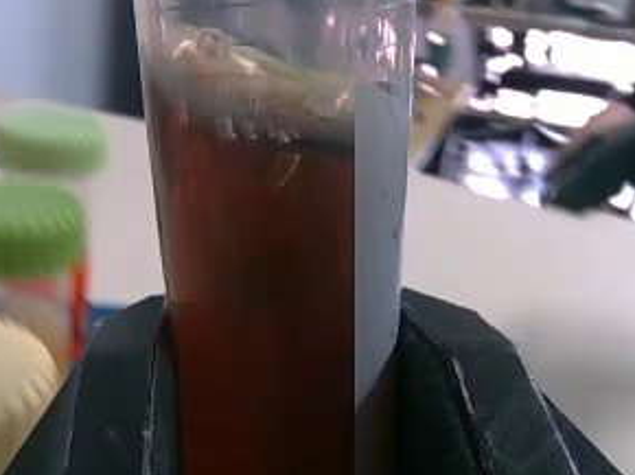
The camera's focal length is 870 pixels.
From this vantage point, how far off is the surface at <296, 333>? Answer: Around 7.8 cm.
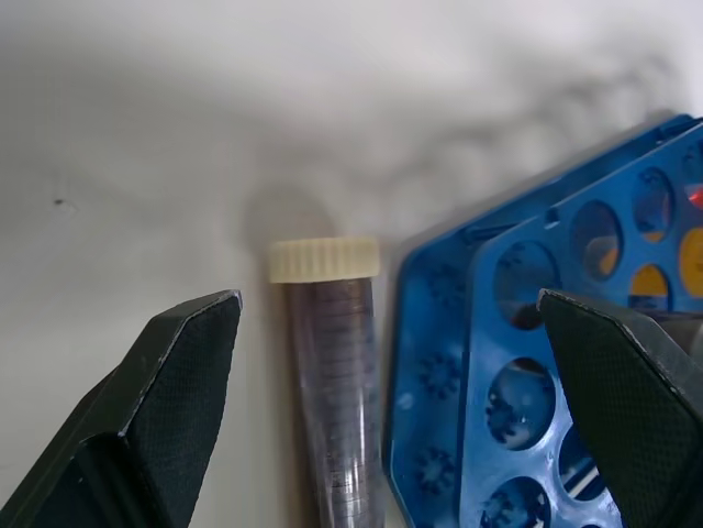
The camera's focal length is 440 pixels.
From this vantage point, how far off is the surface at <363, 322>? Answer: Around 13.3 cm.
